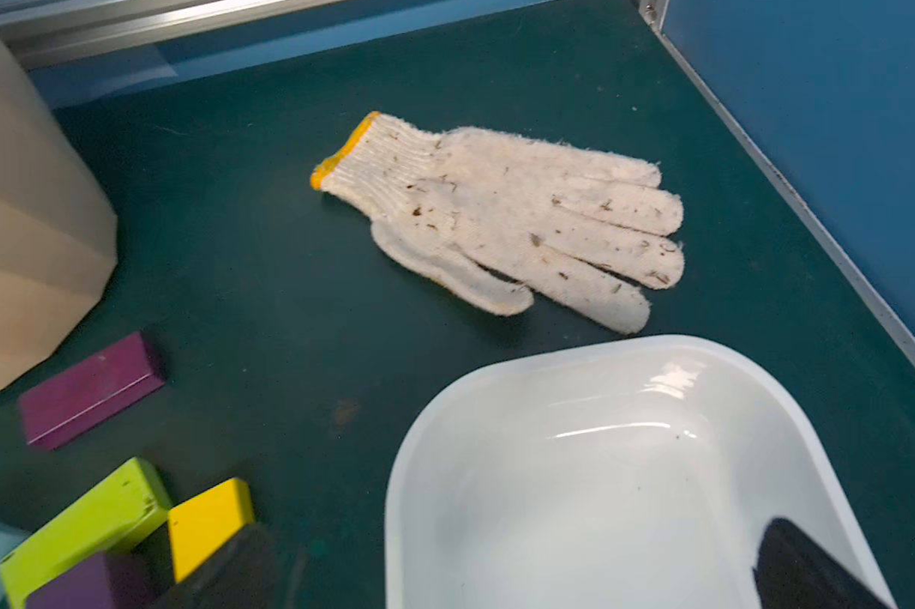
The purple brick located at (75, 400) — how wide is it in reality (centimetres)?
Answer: 3.2 cm
